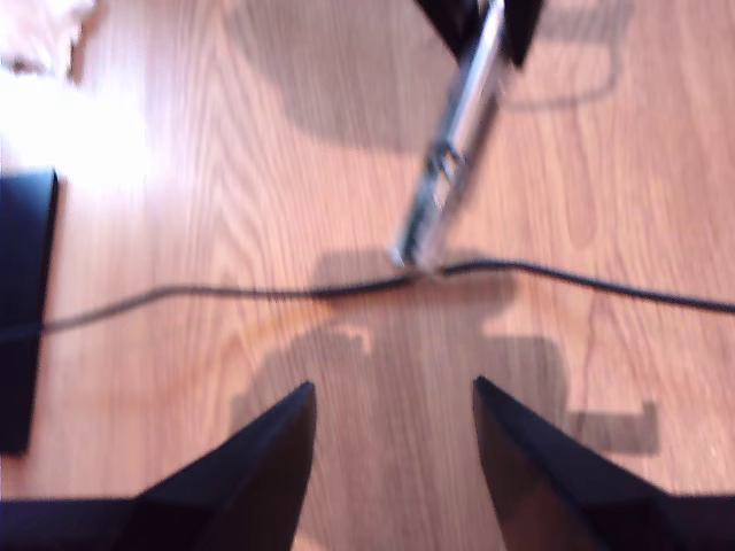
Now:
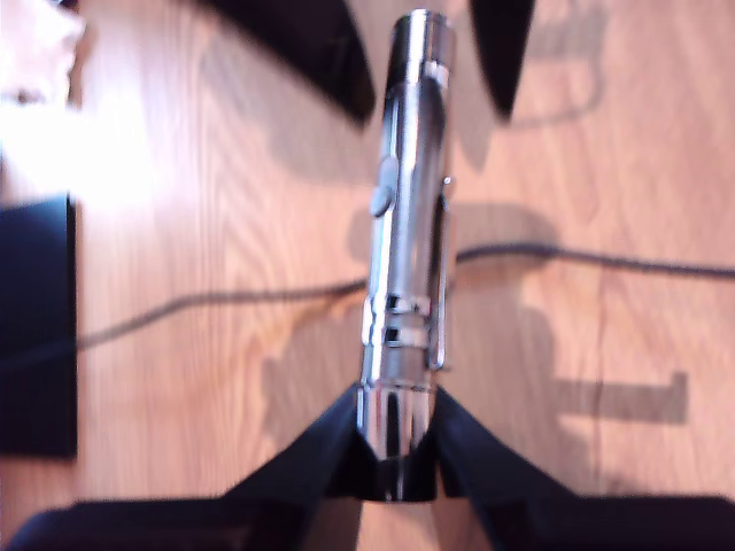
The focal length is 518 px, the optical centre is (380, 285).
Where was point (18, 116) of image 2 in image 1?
[13, 87]
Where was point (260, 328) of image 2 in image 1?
[241, 327]
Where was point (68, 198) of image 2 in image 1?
[53, 171]
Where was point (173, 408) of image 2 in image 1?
[140, 401]
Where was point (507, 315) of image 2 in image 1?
[496, 331]
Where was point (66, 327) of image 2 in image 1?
[34, 308]
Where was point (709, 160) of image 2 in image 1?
[704, 197]
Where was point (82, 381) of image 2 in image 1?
[44, 366]
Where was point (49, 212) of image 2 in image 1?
[31, 187]
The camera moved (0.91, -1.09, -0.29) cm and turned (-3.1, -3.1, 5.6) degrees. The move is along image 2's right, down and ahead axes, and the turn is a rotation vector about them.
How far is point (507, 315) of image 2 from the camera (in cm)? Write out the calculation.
In image 1: (496, 331)
Lens distortion: small
Without the rotation = (496, 331) rotated by (3.1, 3.1, -5.6) degrees = (528, 290)
Parallax in y = 290 − 315 = -25 px
Pixels from centre = 290 − 285 = 5 px
Depth = (focal length × move down − pixels from centre × move ahead) ÷ parallax = (518 × (-1.09) − 5 × (-0.29)) ÷ (-25) = (-564.62 − (-1.45)) ÷ (-25) = -563.17 ÷ (-25) = 22.5 cm
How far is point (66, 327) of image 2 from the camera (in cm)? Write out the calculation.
In image 1: (34, 308)
Lens distortion: small
Without the rotation = (34, 308) rotated by (3.1, 3.1, -5.6) degrees = (76, 311)
Parallax in y = 311 − 327 = -16 px
Pixels from centre = 311 − 285 = 26 px
Depth = (focal length × move down − pixels from centre × move ahead) ÷ parallax = (518 × (-1.09) − 26 × (-0.29)) ÷ (-16) = (-564.62 − (-7.54)) ÷ (-16) = -557.08 ÷ (-16) = 34.8 cm
